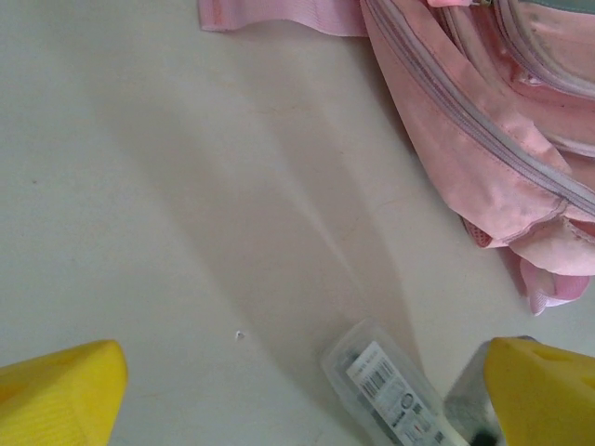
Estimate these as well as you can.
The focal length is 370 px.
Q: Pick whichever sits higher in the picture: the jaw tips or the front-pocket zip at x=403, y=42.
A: The front-pocket zip at x=403, y=42
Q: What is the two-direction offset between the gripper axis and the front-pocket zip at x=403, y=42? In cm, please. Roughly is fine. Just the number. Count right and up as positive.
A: [6, 8]
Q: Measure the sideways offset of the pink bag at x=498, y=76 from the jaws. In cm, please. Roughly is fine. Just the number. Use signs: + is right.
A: 12
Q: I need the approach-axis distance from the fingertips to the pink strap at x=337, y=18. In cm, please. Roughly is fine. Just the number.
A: 22
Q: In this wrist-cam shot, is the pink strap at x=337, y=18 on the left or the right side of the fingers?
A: right
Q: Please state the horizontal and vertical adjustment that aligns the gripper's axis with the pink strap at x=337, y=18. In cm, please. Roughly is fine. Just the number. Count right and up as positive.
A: [2, 9]
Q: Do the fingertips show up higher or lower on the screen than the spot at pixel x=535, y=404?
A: Higher
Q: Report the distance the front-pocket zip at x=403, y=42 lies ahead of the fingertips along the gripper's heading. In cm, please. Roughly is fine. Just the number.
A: 18
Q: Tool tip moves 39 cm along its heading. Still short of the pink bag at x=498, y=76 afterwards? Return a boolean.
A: False
